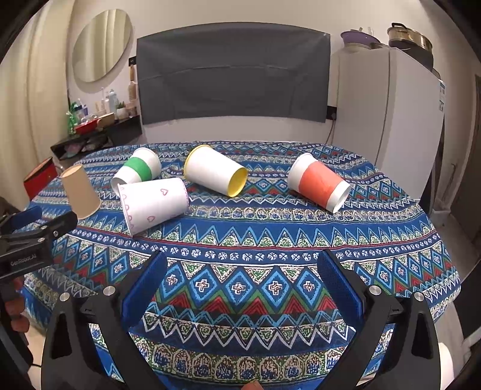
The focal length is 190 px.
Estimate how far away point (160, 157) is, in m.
0.470
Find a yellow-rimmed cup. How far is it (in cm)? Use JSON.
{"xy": [207, 168], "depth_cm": 29.0}
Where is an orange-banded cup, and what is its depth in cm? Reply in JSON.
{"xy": [309, 178], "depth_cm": 26.6}
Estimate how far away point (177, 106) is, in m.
0.948
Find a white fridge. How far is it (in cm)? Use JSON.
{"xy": [384, 119], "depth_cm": 53.6}
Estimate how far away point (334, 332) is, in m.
0.122
